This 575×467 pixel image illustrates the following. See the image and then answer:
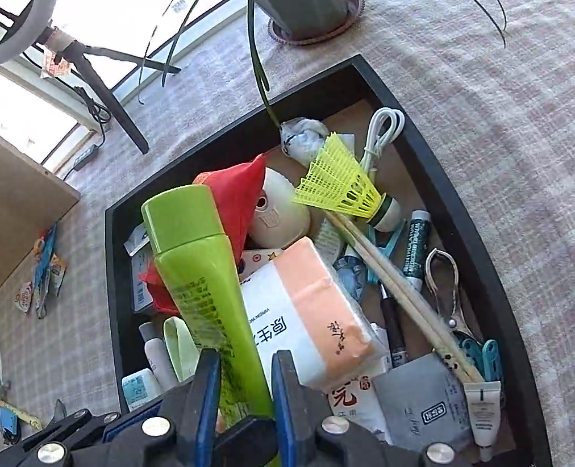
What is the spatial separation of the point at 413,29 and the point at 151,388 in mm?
450

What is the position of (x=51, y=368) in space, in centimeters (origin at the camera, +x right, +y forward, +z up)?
(-34.5, 40.0, -19.5)

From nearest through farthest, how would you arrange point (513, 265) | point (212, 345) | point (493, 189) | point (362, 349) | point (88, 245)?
point (212, 345) < point (362, 349) < point (513, 265) < point (493, 189) < point (88, 245)

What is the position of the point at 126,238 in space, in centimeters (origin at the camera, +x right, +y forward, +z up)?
(-17.9, 36.2, -0.3)

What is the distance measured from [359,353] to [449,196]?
0.118 meters

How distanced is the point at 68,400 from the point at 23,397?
16.6 centimetres

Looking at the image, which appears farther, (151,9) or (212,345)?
(151,9)

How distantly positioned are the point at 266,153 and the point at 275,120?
0.139 feet

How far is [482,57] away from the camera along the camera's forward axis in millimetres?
286

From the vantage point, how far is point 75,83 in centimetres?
46.6

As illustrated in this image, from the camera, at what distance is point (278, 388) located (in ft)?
0.310

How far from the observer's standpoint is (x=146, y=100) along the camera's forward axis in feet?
1.653

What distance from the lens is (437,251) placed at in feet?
0.735

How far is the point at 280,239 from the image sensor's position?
0.893ft

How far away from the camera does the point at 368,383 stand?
0.661 ft

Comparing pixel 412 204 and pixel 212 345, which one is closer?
pixel 212 345

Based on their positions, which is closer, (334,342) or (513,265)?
(334,342)

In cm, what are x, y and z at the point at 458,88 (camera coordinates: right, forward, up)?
(16.6, 28.6, 14.0)

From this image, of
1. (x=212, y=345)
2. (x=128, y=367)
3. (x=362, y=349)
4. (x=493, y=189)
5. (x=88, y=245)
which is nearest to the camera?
(x=212, y=345)

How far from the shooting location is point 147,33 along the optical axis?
478 mm

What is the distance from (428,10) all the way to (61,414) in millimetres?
700

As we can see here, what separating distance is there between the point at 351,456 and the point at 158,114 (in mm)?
507

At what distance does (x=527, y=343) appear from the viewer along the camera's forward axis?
0.197m
